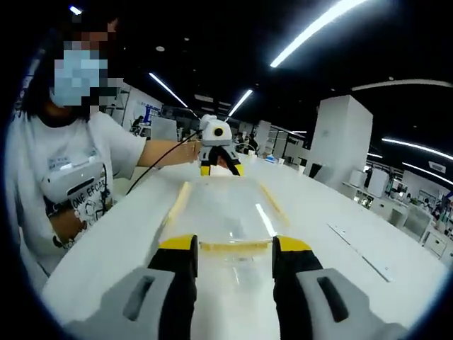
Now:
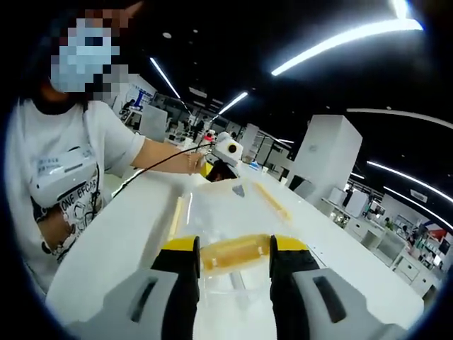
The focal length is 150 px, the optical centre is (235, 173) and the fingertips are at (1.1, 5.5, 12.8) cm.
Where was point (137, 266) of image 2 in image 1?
[143, 260]
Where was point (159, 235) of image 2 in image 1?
[162, 230]
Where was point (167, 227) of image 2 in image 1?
[168, 223]
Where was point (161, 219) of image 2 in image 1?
[166, 212]
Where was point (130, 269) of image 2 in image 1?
[134, 264]
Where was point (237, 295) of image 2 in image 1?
[241, 285]
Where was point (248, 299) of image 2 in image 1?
[252, 289]
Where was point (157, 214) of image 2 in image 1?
[163, 208]
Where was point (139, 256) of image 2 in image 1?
[146, 249]
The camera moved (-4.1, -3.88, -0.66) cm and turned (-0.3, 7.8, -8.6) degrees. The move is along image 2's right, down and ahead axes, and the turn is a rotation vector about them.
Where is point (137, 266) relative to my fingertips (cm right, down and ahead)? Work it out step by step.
Same point in image 1: (143, 260)
Lens distortion: too large to triangulate
Estimated depth ~ 14.8 cm
Right of the camera ~ -14.1 cm
Down from the camera ~ 13.4 cm
From the fingertips = (right, down, depth) - fingertips = (-14.1, 13.4, 14.8) - (1.1, 5.5, 12.8) = (-15.2, 7.9, 2.0) cm
If I closed now, would that point be between the fingertips? no
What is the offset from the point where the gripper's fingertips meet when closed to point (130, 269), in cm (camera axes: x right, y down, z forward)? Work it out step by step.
Same point in image 1: (134, 264)
Lens distortion: too large to triangulate
Estimated depth ~ 13.6 cm
Right of the camera ~ -14.6 cm
Down from the camera ~ 13.4 cm
From the fingertips = (right, down, depth) - fingertips = (-14.6, 13.4, 13.6) - (1.1, 5.5, 12.8) = (-15.7, 7.9, 0.8) cm
If I closed now, would that point be between the fingertips? no
